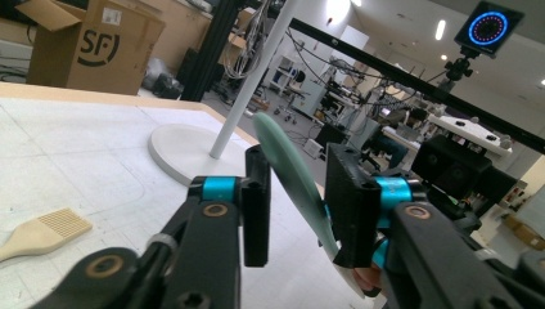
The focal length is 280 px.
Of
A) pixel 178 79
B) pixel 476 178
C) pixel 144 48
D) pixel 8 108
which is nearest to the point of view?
pixel 476 178

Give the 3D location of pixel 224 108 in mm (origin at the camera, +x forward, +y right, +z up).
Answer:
(3167, -547, 512)

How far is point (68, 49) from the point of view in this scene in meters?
1.411

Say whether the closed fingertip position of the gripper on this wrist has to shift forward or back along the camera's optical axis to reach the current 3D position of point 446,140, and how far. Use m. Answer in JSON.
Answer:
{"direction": "forward", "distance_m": 0.081}

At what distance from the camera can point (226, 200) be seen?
0.080 metres

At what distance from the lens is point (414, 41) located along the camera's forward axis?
4594 mm

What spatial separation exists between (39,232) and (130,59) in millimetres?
1783

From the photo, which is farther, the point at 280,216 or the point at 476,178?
the point at 280,216

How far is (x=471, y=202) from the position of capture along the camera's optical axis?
0.653 ft

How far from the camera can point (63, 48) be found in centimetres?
142.0

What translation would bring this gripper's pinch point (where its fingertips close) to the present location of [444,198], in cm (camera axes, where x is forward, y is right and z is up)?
(8.3, 11.2, -2.4)

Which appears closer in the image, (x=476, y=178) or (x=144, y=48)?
(x=476, y=178)

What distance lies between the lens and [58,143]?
32.4cm

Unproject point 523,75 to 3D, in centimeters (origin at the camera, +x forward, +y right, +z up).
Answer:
(429.1, 389.4, 121.8)

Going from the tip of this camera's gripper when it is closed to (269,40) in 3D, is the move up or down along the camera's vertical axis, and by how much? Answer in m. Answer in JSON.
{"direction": "up", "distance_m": 0.171}

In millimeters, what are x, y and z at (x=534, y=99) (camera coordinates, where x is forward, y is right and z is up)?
(4291, 4052, 839)

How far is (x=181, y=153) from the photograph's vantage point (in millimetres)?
422

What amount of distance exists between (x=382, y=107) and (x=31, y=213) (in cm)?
362.9

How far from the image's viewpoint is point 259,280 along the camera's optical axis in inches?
11.46

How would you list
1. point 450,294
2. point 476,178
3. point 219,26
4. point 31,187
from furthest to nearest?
point 219,26 → point 31,187 → point 476,178 → point 450,294

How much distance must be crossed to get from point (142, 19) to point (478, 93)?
5086mm

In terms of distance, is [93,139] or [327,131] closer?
[93,139]

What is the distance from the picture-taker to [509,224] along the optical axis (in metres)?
4.340

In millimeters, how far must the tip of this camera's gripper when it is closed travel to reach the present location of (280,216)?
323

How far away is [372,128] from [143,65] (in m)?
2.501

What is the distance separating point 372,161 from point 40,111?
3841mm

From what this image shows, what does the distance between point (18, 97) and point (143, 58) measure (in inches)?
63.87
